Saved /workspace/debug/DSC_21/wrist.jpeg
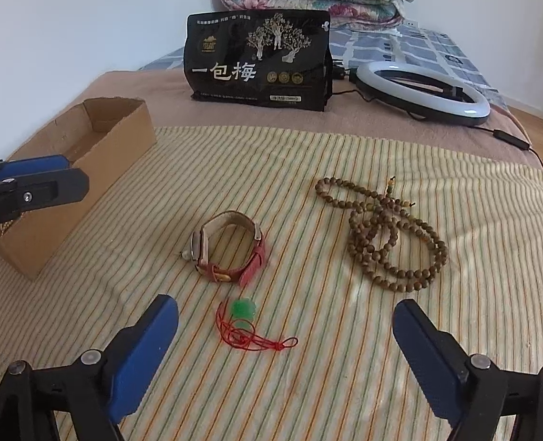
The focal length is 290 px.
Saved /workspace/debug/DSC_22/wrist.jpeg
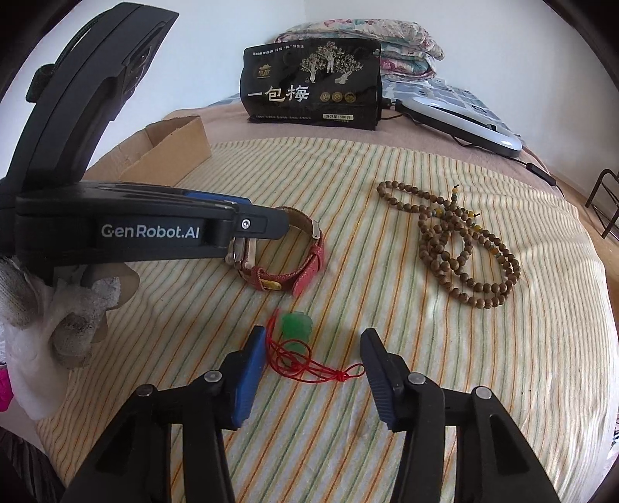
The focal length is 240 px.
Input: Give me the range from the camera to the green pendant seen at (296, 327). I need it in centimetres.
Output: 13.0
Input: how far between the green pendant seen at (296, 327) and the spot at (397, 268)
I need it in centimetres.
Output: 7.5
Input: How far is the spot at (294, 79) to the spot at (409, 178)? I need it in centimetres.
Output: 25.6
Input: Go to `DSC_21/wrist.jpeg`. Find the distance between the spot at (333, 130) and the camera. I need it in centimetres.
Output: 36.5
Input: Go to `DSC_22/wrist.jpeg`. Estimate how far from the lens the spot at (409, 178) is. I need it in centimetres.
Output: 21.1
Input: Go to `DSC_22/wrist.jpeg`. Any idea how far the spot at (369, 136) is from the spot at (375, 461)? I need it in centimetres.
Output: 35.3
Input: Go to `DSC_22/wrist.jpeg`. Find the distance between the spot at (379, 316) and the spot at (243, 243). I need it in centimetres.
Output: 9.4
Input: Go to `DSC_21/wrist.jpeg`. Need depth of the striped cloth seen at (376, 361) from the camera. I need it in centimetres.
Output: 16.9
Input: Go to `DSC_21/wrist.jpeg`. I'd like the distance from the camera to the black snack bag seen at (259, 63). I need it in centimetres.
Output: 39.3
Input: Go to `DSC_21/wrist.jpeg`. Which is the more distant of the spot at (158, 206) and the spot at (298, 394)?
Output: spot at (158, 206)
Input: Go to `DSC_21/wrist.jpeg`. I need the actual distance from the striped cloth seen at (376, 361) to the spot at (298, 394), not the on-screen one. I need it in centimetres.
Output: 5.5
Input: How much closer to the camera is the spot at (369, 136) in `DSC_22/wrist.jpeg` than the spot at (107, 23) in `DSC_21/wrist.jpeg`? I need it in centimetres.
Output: 28.4
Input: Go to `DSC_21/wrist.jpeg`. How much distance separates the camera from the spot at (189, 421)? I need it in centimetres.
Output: 14.9
